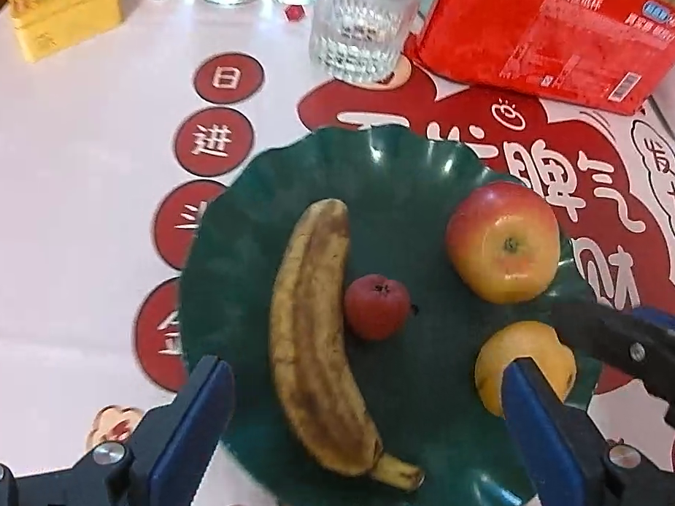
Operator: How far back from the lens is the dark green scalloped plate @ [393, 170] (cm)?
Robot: 28.2
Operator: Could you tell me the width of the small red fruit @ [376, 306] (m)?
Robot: 0.035
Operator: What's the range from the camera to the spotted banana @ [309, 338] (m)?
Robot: 0.197
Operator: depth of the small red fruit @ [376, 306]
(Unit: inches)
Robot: 8.5
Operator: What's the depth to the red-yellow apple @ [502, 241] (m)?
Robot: 0.232
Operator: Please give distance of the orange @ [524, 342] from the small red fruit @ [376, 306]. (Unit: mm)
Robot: 75
